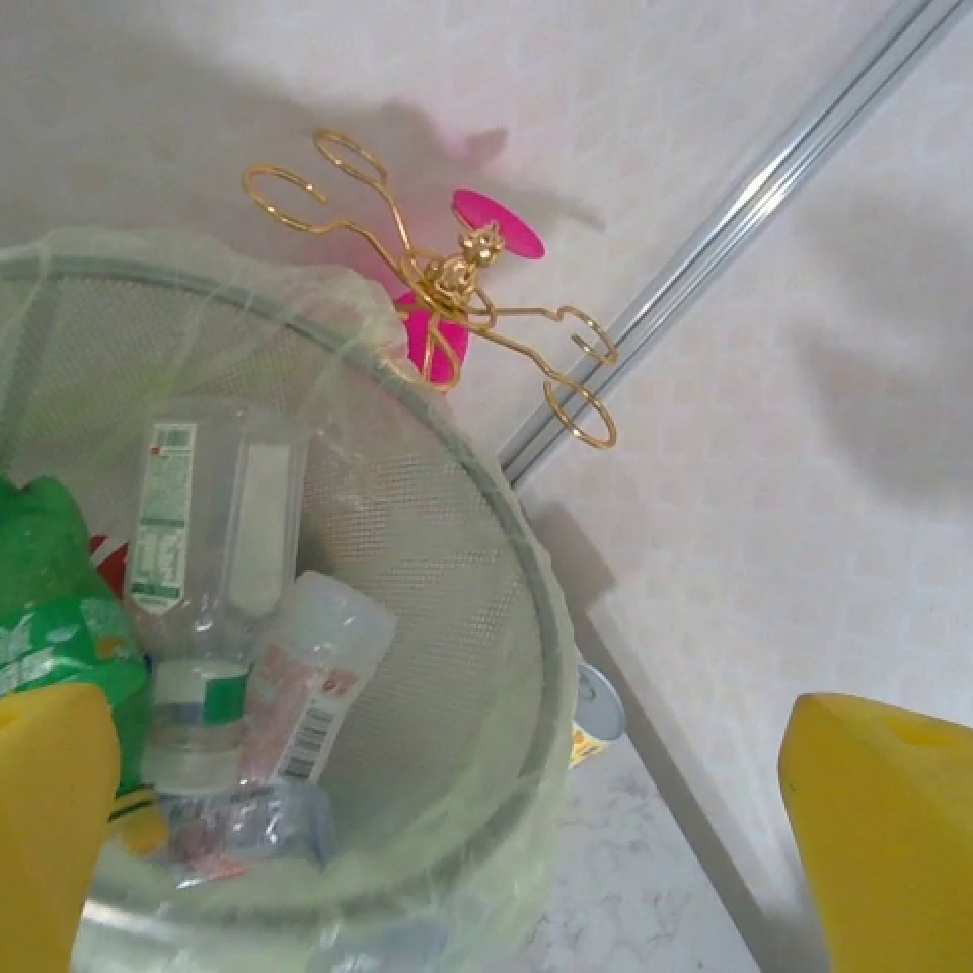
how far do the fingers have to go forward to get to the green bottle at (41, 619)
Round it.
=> 0.16 metres
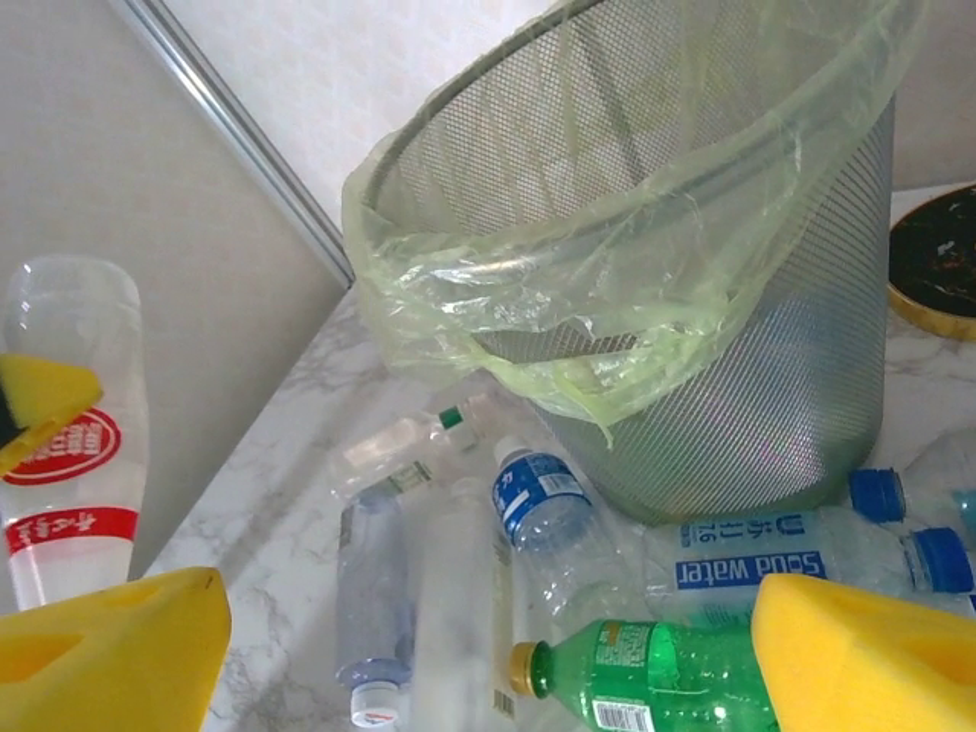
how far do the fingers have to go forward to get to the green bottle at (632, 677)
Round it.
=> 0.15 metres
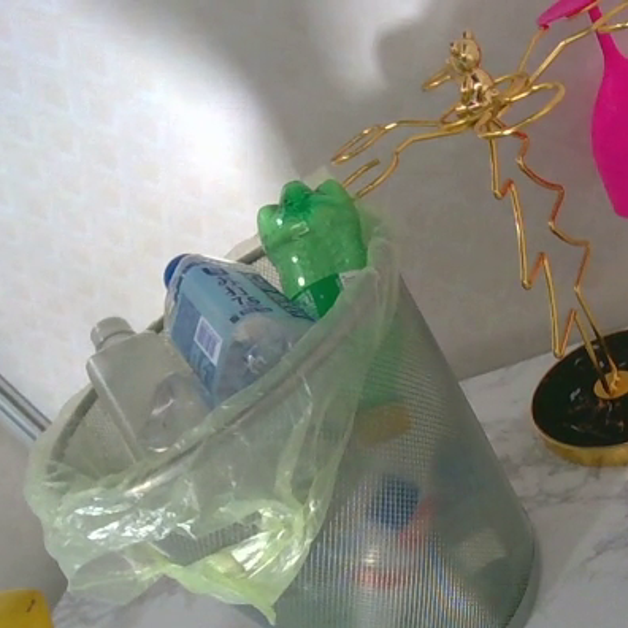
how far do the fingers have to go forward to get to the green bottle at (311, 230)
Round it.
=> 0.30 metres
